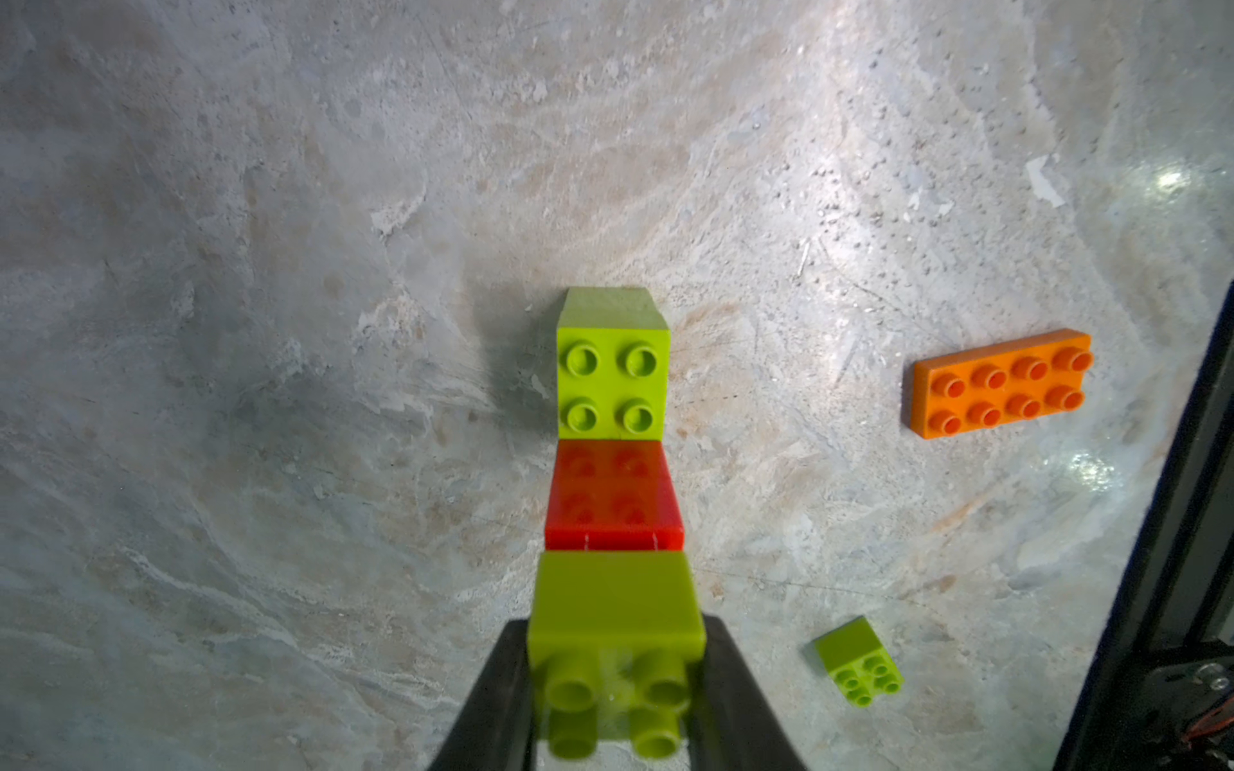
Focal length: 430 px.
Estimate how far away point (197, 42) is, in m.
0.137
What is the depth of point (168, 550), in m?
0.215
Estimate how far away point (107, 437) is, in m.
0.190
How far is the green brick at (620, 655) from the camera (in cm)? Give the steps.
True span ≈ 3.1 cm
Edges: (529, 655), (702, 655)
Span in pixels = 702 − 529 = 173 px
Depth = focal length × true span ÷ span in pixels = 430 × 3.1 ÷ 173 = 7.7 cm
